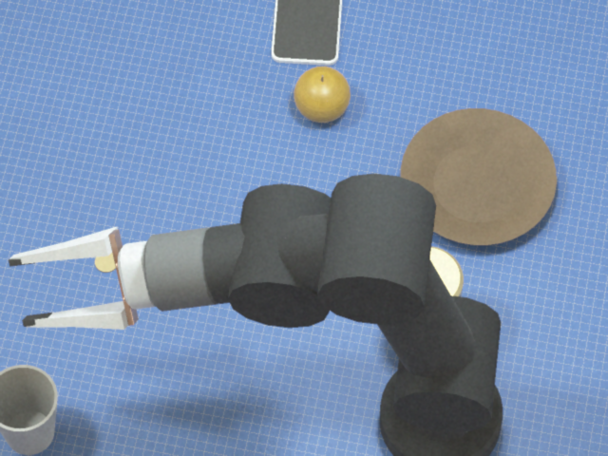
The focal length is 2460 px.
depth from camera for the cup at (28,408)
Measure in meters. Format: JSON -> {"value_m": 2.53}
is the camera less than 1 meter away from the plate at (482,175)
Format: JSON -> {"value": false}
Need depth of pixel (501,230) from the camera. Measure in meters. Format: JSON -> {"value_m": 2.62}
